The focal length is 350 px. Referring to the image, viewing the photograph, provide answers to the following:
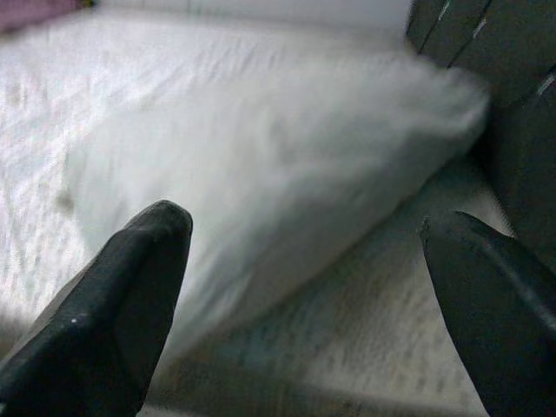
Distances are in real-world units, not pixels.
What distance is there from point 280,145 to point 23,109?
27.06 inches

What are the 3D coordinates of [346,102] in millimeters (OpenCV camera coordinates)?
(79, -117, 406)

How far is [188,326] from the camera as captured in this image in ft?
0.77

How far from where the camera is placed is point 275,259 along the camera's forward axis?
0.908ft

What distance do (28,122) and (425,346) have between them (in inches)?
30.90

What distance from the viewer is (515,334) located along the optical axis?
2.54 inches

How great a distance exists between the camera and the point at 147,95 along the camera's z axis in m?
0.82

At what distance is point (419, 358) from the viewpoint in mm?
329

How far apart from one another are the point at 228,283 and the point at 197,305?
2.5 cm

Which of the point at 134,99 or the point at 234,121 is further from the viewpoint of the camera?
the point at 134,99

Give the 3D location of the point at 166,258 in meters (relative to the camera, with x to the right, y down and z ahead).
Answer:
(-0.025, 0.012, 0.080)

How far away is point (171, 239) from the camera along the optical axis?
3.25 inches

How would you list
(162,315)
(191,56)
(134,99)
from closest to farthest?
(162,315) → (134,99) → (191,56)

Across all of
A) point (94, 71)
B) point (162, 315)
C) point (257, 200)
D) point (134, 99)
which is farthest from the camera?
point (94, 71)

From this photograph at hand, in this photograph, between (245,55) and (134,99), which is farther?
(245,55)

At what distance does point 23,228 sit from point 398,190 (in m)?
0.47

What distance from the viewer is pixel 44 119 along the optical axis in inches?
27.78

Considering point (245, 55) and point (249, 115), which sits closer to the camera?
point (249, 115)

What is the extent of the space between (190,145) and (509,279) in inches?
12.03

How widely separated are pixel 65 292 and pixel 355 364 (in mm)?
313

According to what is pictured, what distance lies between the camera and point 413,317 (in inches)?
14.29

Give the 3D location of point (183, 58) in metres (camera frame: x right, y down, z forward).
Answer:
(-0.281, -0.438, 1.062)

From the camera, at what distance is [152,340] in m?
0.08
